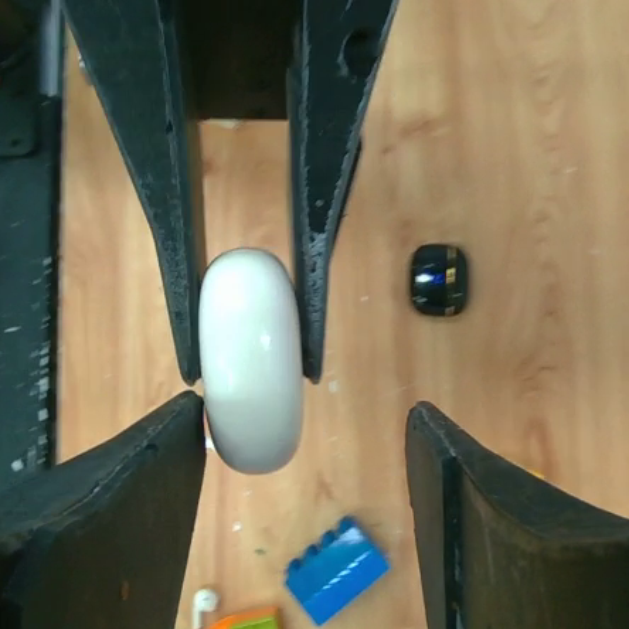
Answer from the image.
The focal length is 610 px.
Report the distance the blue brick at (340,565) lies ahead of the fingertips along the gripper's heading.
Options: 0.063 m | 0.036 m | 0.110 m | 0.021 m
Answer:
0.063 m
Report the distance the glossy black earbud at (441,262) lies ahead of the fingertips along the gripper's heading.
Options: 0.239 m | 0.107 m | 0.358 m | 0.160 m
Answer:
0.239 m
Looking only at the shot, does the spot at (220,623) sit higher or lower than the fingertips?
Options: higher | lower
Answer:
lower
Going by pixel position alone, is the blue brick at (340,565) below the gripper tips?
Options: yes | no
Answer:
yes
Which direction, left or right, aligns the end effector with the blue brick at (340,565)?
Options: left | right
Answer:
right
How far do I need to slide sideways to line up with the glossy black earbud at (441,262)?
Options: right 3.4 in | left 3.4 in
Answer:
right 3.4 in
